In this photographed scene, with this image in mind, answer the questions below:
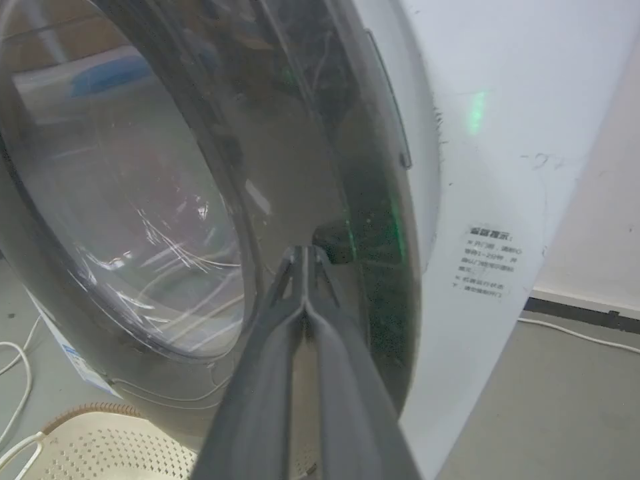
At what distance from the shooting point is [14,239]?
0.327m

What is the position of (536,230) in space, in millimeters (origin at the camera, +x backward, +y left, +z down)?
(-183, -117, -5)

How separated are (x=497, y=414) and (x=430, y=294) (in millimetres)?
537

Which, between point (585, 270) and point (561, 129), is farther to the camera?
point (585, 270)

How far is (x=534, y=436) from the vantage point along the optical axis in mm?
574

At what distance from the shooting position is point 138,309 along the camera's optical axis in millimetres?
339

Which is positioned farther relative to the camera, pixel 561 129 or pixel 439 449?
pixel 439 449

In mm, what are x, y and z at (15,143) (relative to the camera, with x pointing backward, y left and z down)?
(-288, 296, -94)

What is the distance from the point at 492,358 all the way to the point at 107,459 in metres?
0.567

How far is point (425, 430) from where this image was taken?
0.304 metres

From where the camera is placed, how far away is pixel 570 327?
2.530ft

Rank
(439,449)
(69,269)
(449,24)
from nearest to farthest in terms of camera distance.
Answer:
(449,24) → (439,449) → (69,269)

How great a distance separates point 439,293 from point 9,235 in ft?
1.418

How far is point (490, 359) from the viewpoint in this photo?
0.238 metres

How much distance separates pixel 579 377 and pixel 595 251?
0.258m

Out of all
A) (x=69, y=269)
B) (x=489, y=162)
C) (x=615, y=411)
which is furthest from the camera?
(x=615, y=411)

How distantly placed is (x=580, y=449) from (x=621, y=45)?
0.678 m

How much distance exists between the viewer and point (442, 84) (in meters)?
0.164

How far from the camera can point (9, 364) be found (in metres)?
0.650

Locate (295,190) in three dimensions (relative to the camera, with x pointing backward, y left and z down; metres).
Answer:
(-0.129, 0.010, -0.020)

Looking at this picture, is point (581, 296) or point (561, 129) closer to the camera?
point (561, 129)

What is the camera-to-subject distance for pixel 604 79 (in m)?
0.142

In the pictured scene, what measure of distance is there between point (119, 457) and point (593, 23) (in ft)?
2.278
